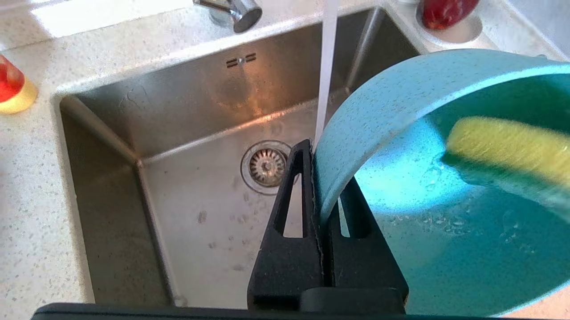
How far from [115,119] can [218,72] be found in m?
0.19

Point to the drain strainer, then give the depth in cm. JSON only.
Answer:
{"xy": [266, 165], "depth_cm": 59.6}

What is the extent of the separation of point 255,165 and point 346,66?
0.27 m

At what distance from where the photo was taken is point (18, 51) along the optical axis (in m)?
0.41

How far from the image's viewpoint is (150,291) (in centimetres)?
43.0

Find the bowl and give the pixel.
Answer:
(401,110)

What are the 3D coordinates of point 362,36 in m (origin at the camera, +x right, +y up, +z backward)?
(0.147, 0.237, -0.537)

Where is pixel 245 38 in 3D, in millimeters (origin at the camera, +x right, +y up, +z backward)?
(-58, 192, -442)

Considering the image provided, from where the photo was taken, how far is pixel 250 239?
532 mm

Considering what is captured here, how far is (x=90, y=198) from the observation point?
14.67 inches

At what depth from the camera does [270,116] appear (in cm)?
63.4

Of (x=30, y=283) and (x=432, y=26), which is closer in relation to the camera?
(x=30, y=283)

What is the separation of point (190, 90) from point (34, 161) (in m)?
0.23

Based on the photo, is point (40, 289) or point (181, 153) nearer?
point (40, 289)

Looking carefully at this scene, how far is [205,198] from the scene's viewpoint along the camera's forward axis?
0.57 meters

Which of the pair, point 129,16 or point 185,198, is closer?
point 129,16

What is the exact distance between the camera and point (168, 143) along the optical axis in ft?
1.91

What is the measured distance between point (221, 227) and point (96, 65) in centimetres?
32.7

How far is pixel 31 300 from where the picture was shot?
281 millimetres
